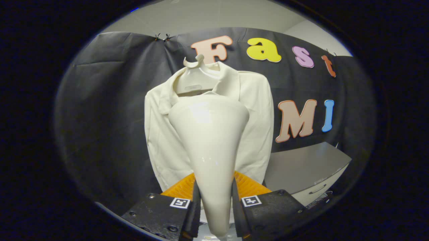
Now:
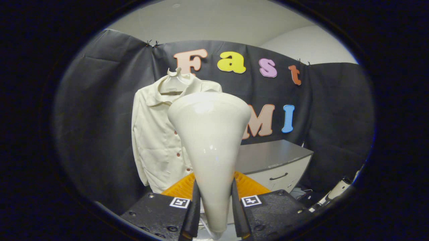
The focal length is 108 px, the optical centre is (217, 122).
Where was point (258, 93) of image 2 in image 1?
[299, 86]
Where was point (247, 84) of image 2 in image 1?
[286, 75]
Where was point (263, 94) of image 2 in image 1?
[305, 88]
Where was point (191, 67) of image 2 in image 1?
[215, 56]
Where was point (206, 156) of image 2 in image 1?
moved
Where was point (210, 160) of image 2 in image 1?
moved
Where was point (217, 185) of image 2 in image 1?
moved
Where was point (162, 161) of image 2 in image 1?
hidden
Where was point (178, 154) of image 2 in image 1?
hidden
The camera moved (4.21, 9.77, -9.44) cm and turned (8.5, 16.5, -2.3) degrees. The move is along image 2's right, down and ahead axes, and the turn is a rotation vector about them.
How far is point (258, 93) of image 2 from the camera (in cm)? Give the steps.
In image 1: (299, 86)
Lens distortion: too large to triangulate
Depth by eye ≈ 72.5 cm
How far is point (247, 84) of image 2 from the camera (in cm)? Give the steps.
In image 1: (286, 75)
Lens distortion: too large to triangulate
Depth by eye ≈ 70.3 cm
